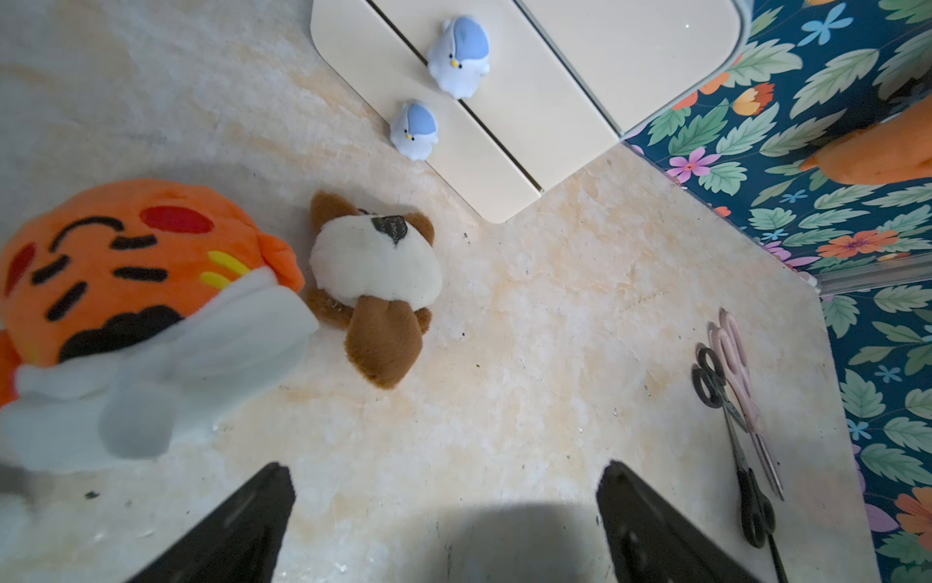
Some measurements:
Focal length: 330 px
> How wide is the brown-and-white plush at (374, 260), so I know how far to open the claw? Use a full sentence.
A grasp on the brown-and-white plush at (374, 260) requires a jaw opening of about 3 in.
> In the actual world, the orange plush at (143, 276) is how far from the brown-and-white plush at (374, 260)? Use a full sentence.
Measured in 3D, the distance from the orange plush at (143, 276) to the brown-and-white plush at (374, 260) is 3 in.
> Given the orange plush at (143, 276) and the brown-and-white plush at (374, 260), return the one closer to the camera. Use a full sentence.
Of the orange plush at (143, 276) and the brown-and-white plush at (374, 260), the one in front from the camera's view is the orange plush.
